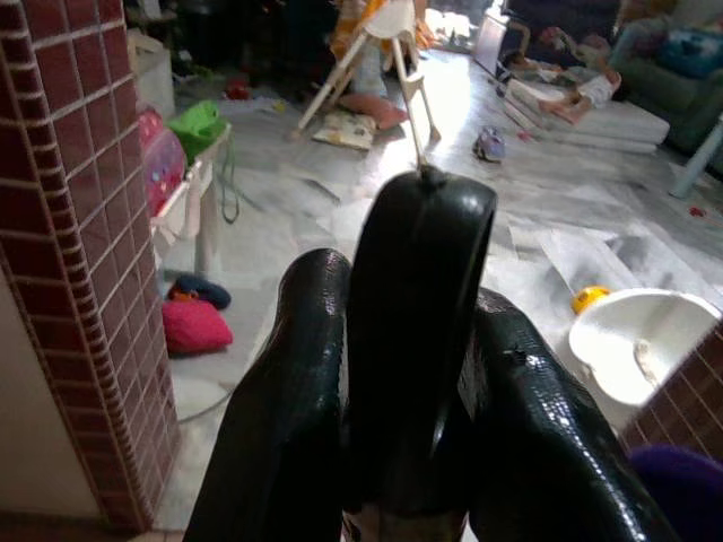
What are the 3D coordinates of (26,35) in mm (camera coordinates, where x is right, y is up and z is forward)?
(-229, 159, 311)

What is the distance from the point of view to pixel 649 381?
1.158m

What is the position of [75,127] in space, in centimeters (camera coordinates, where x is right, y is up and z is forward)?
(-24.1, 12.0, 38.1)

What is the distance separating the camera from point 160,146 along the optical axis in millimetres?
812

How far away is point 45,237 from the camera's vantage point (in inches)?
15.11

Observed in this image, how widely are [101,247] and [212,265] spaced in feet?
2.436

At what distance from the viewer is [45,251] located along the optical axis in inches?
15.42

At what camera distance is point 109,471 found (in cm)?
61.0

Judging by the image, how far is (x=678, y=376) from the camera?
0.804 metres

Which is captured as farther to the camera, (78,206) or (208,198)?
(208,198)

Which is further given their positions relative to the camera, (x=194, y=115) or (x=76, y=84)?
(x=194, y=115)

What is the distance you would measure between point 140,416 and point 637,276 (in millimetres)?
1588

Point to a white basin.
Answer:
(638, 344)

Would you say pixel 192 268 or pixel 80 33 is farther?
pixel 192 268

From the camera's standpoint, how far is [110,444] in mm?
575

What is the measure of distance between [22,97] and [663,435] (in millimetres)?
1011

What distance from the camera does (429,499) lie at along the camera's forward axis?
0.067 metres

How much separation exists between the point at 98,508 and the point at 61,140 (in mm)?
583
